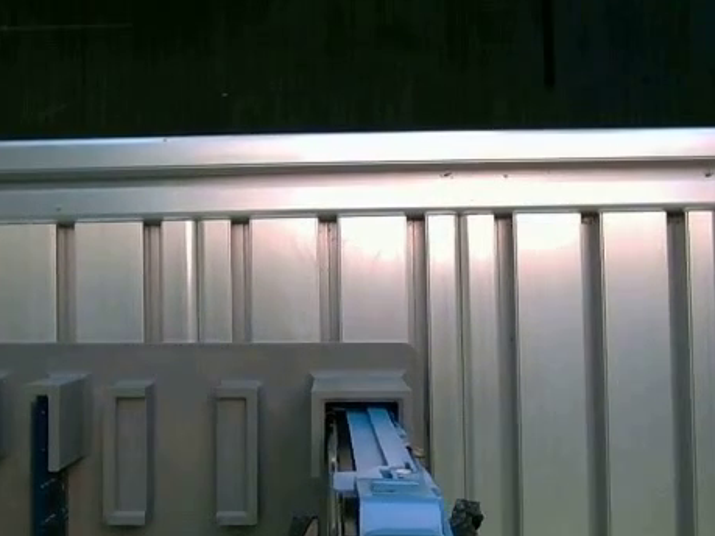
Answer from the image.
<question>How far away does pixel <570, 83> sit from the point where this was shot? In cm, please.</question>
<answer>Roughly 110.3 cm.</answer>
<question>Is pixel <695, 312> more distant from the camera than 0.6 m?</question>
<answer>No.</answer>
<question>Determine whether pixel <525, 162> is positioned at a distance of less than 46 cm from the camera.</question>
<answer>Yes.</answer>
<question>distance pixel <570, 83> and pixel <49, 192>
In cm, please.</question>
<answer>Roughly 101.9 cm.</answer>
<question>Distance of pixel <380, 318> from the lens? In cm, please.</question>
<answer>Roughly 27.7 cm.</answer>
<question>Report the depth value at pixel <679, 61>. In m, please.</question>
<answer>Roughly 1.118 m.</answer>
